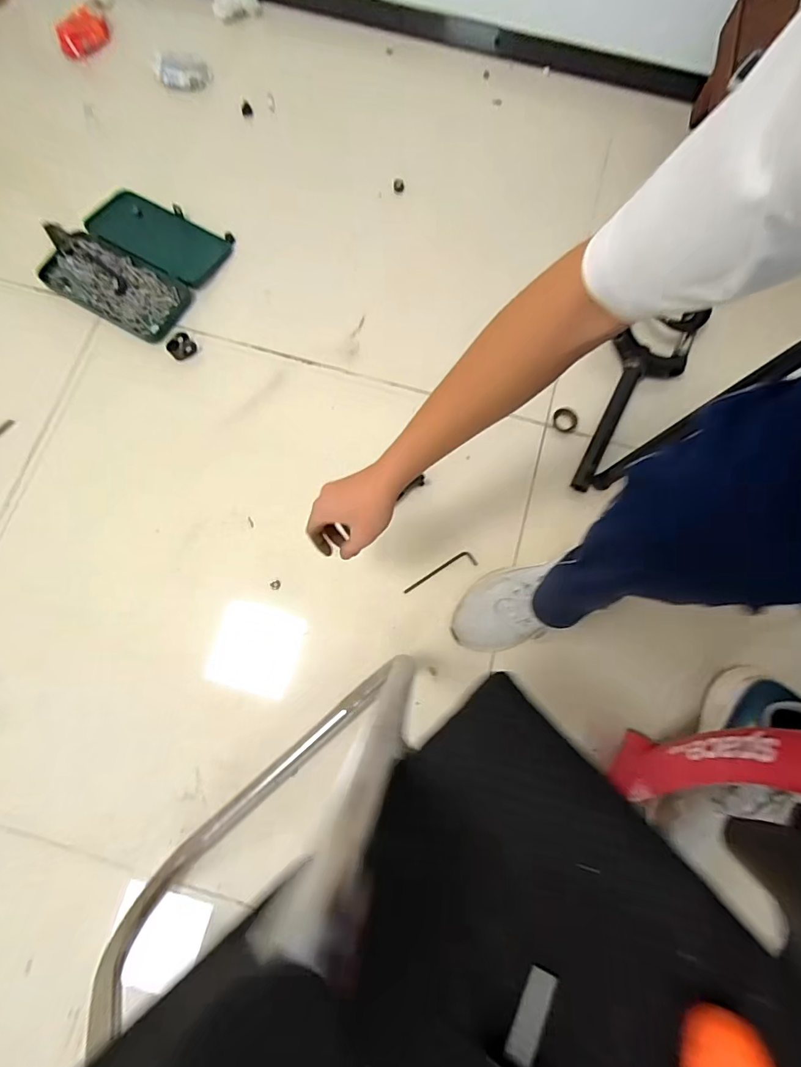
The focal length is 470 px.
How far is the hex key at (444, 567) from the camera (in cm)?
74.3
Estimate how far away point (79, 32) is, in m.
0.893
